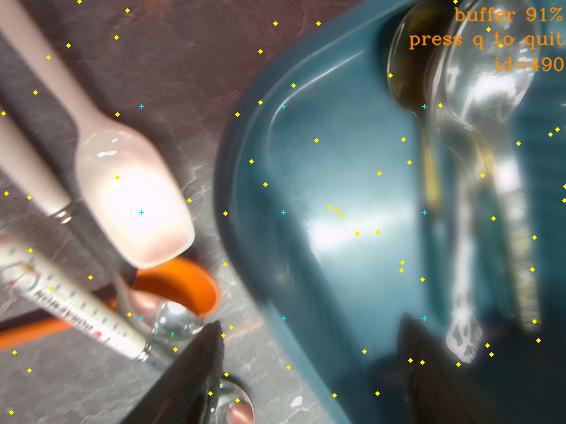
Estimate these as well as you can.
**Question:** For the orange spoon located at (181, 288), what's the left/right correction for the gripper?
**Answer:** From here, 0.067 m left.

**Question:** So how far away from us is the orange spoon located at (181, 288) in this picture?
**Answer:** The orange spoon located at (181, 288) sits about 0.148 m away.

